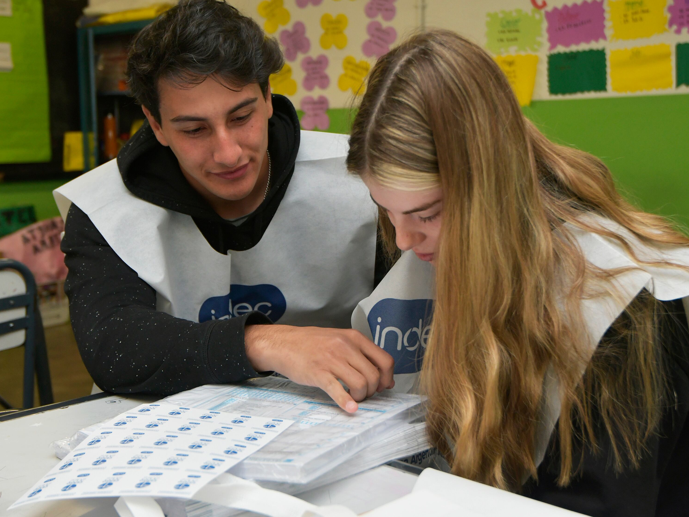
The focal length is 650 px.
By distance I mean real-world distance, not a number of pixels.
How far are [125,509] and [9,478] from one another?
9.6 inches

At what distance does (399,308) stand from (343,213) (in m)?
0.40

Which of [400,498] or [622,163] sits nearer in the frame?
[400,498]

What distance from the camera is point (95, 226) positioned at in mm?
1238

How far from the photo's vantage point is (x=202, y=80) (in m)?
1.18

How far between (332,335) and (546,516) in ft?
1.26

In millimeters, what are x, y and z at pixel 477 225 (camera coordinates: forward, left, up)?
(743, -154, 38)

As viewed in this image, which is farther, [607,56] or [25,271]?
[607,56]

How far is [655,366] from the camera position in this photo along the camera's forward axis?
0.75 meters

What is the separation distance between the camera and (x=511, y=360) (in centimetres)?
76

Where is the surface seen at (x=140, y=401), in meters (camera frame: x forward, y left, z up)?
(1.04, 0.33, -0.23)

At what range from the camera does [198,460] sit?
0.65 meters

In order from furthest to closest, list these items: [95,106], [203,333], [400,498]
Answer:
[95,106], [203,333], [400,498]

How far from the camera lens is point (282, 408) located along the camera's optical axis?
809mm

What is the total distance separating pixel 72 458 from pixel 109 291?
0.50 metres

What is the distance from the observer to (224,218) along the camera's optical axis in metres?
1.40

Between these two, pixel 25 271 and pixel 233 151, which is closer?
pixel 233 151

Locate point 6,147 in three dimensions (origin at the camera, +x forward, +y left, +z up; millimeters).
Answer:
(3513, 1832, 598)

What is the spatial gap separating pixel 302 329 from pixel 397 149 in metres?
0.32

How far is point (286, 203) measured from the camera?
1.41 metres

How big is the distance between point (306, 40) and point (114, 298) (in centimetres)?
206

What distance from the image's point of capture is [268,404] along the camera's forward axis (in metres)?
0.83

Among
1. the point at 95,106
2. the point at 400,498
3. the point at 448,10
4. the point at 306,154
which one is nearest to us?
the point at 400,498
